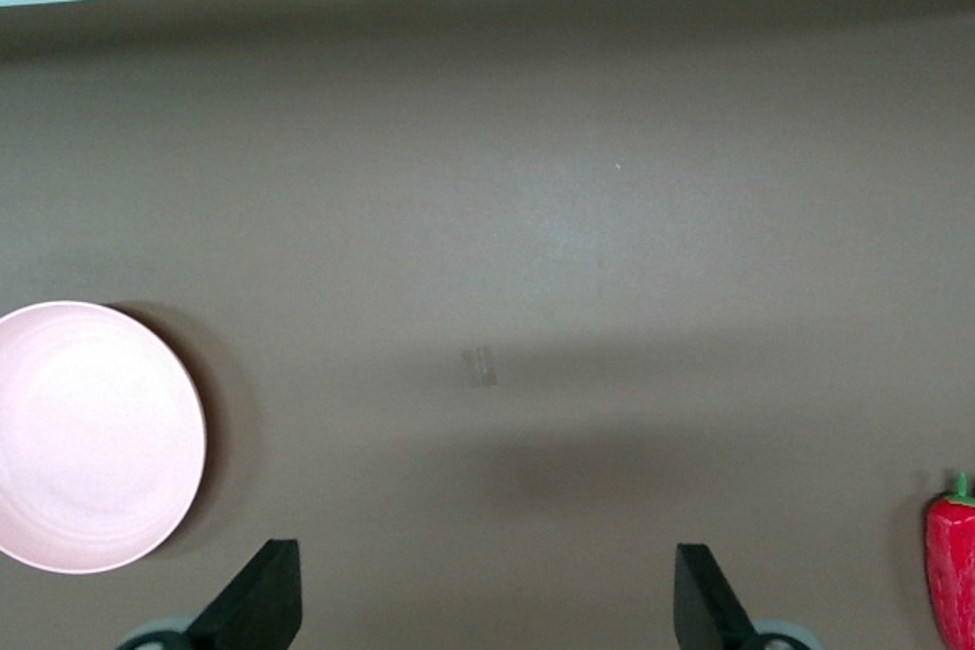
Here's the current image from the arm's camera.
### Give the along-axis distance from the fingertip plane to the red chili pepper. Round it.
25cm

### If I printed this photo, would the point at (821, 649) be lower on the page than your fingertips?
Yes

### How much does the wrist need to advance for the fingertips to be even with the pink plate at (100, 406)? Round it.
31cm

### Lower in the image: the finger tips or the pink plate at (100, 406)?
The finger tips

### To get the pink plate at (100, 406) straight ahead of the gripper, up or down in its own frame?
Down

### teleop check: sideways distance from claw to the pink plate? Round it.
Left: 31cm

